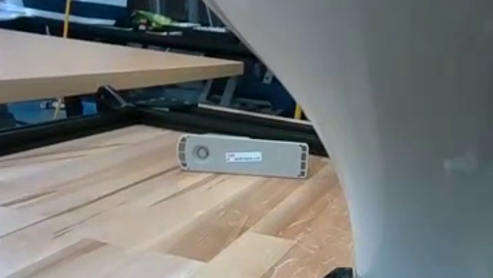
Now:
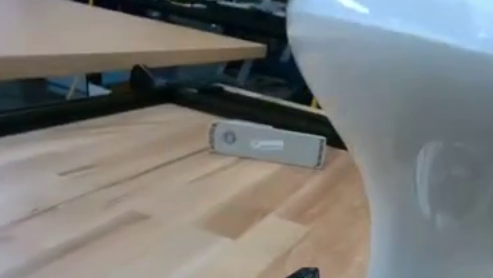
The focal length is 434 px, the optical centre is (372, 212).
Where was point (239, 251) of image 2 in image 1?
[212, 275]
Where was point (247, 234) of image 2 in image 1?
[222, 254]
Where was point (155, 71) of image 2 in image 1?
[124, 94]
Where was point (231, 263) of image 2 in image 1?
out of view
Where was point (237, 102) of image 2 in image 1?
[211, 118]
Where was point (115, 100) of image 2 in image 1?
[76, 124]
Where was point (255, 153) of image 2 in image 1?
[231, 166]
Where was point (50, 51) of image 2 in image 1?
[2, 77]
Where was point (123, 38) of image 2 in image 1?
[89, 63]
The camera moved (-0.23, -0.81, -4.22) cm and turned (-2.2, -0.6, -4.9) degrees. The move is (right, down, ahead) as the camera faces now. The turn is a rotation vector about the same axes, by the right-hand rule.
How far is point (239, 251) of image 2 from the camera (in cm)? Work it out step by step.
In image 1: (212, 275)
Lens distortion: small
With the camera's turn undone = (212, 275) rotated by (2.2, 0.6, 4.9) degrees = (214, 244)
Disparity in x = 214 − 239 = -25 px
Pixels from centre = 214 − 372 = -158 px
Depth = (focal length × move right − pixels from centre × move ahead) ÷ disparity = (434 × (-0.23) − (-158) × (-4.22)) ÷ (-25) = (-99.82 − 666.76) ÷ (-25) = -766.58 ÷ (-25) = 30.7 cm
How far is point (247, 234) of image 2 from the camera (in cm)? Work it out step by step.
In image 1: (222, 254)
Lens distortion: small
With the camera's turn undone = (222, 254) rotated by (2.2, 0.6, 4.9) degrees = (225, 224)
Disparity in x = 225 − 247 = -22 px
Pixels from centre = 225 − 372 = -147 px
Depth = (focal length × move right − pixels from centre × move ahead) ÷ disparity = (434 × (-0.23) − (-147) × (-4.22)) ÷ (-22) = (-99.82 − 620.34) ÷ (-22) = -720.16 ÷ (-22) = 32.7 cm
